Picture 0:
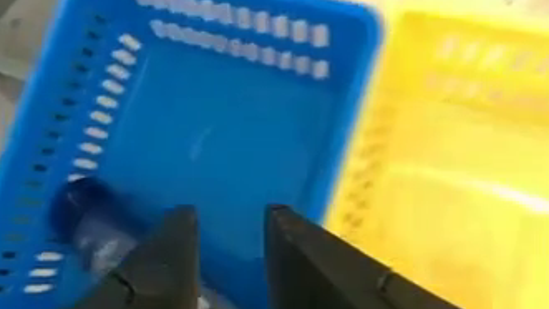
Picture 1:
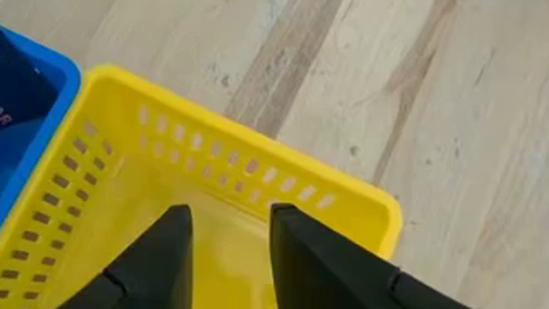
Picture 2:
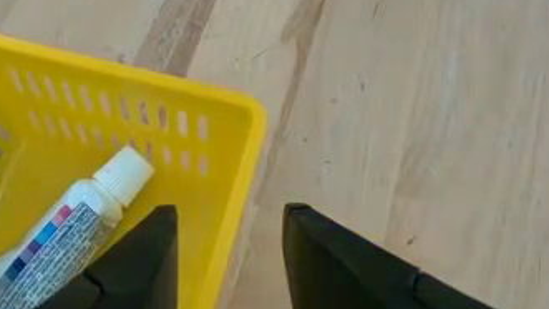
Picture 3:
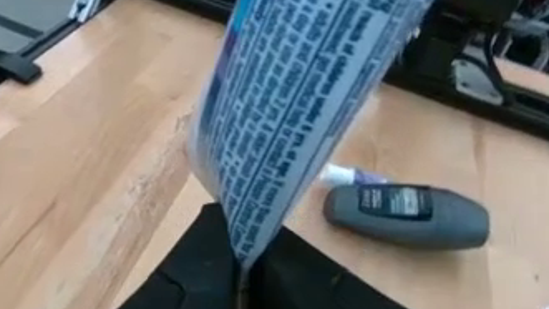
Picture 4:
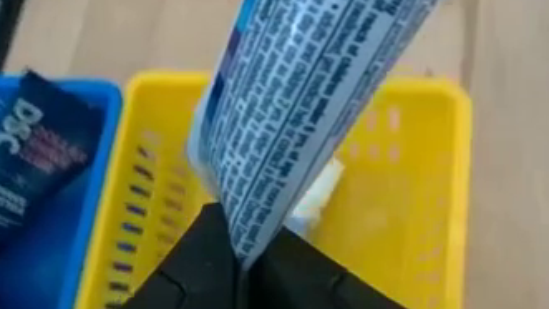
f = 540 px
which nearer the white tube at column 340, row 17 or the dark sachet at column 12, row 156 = The white tube
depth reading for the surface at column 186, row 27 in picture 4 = 25.9 centimetres
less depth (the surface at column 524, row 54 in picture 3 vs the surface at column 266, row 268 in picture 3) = The surface at column 266, row 268 in picture 3
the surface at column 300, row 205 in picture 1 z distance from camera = 20.2 centimetres
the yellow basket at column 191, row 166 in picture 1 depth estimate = 21.0 centimetres
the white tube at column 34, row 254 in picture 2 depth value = 17.3 centimetres
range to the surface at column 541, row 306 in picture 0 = 20.4 centimetres
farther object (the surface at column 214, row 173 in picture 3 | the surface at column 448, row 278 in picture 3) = The surface at column 448, row 278 in picture 3
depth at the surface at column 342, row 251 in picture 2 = 8.5 centimetres
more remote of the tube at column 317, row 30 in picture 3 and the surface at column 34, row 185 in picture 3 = The surface at column 34, row 185 in picture 3
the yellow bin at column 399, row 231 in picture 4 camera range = 21.0 centimetres
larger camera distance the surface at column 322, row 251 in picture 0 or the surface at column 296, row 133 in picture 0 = The surface at column 296, row 133 in picture 0
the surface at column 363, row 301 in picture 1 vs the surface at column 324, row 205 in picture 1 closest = The surface at column 363, row 301 in picture 1
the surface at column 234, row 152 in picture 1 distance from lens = 18.4 centimetres
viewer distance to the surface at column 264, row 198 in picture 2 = 21.1 centimetres
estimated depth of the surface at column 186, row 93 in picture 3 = 50.0 centimetres
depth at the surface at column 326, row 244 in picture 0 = 8.7 centimetres
